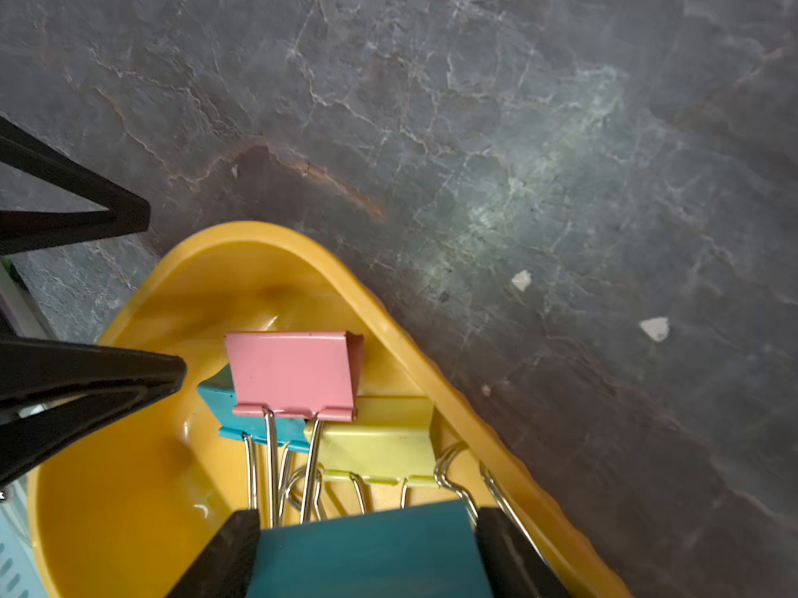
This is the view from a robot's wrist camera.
The axial distance from the jaws to the pink clip seen at (297,372) is 7 centimeters.
In the left-right direction, the pink clip seen at (297,372) is displaced from the claw by 3 centimeters left.
